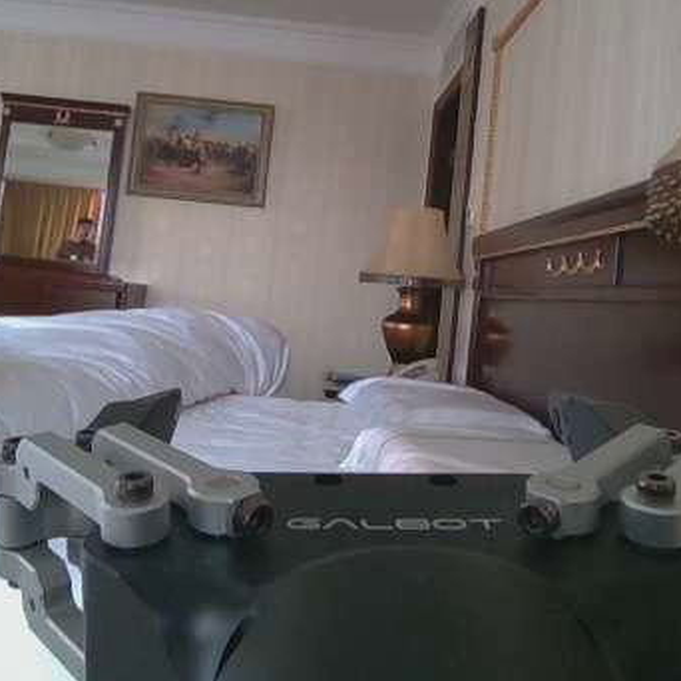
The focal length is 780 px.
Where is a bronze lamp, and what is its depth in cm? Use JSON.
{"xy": [415, 259], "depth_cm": 303.8}
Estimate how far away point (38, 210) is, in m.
4.304
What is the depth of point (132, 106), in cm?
437.4
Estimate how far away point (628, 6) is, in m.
1.712
